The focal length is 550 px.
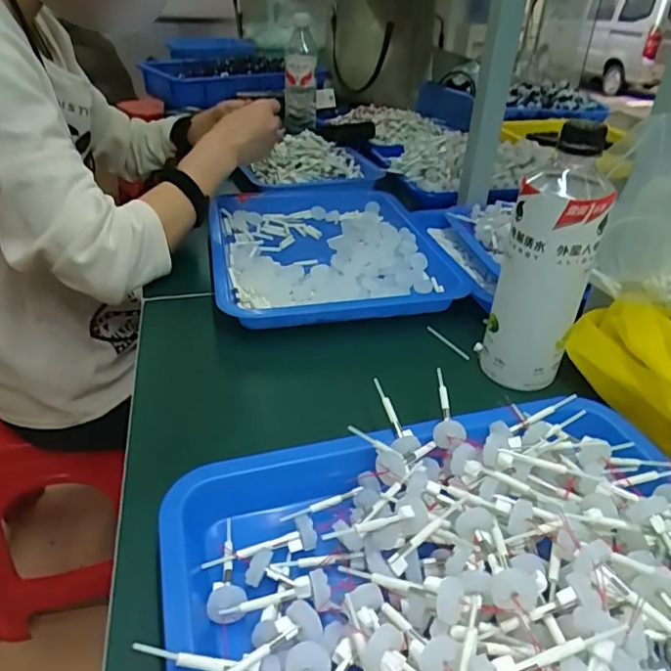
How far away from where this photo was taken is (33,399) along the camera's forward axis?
2.405ft

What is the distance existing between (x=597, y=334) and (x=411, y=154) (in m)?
0.537

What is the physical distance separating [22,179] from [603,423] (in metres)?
0.536

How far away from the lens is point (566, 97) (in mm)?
1457

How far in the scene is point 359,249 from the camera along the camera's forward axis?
677 millimetres

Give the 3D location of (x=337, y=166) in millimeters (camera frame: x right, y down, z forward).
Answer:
(4, -303, 980)

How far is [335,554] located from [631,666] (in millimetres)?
156

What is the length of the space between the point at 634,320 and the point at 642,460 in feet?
0.390

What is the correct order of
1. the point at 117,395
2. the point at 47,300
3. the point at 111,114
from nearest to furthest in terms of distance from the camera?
the point at 47,300
the point at 117,395
the point at 111,114

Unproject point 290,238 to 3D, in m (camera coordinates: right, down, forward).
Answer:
(-0.060, -0.131, 0.734)

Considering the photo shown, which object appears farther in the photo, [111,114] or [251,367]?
[111,114]

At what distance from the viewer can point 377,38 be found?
154.6cm

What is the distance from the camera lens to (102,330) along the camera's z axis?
2.599 feet

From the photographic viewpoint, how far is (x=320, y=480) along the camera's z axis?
367 mm

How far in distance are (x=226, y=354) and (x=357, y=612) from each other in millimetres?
313

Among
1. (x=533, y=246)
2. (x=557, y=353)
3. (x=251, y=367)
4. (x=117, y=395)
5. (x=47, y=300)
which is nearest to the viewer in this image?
(x=533, y=246)

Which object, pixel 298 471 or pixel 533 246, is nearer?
pixel 298 471

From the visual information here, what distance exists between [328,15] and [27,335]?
145.6 centimetres

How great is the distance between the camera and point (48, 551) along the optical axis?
118.6 centimetres

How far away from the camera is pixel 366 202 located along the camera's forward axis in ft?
2.643

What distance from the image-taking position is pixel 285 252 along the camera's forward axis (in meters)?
0.689

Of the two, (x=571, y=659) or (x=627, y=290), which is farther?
(x=627, y=290)

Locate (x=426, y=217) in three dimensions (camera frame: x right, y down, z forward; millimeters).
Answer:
(128, -165, 764)
